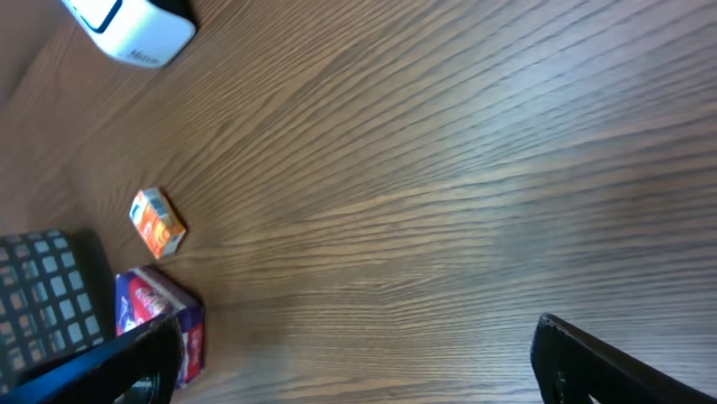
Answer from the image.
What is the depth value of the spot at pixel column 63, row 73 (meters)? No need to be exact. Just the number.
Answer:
0.54
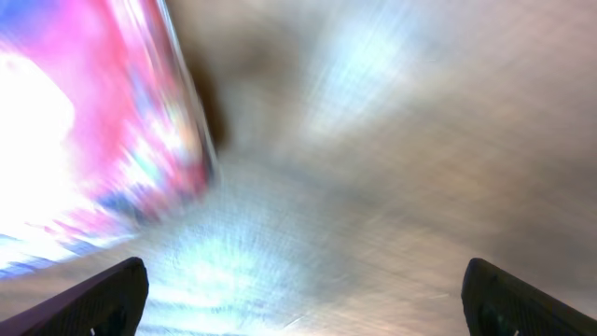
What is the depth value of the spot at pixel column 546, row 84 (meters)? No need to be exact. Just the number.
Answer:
0.15
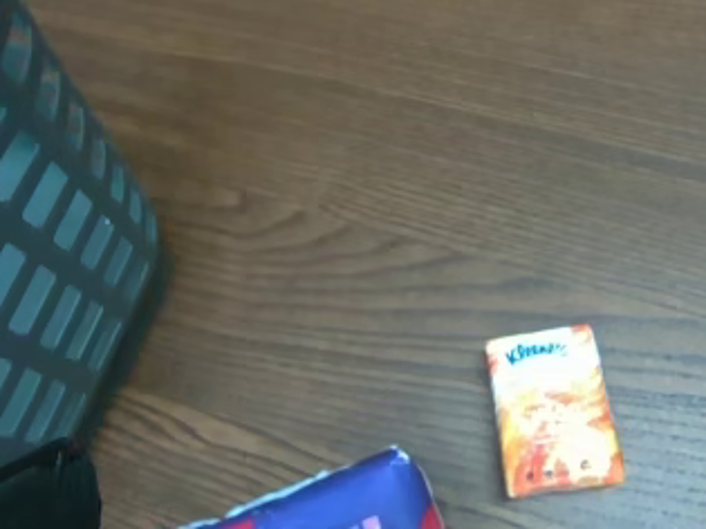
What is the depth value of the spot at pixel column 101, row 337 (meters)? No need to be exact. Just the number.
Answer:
0.36
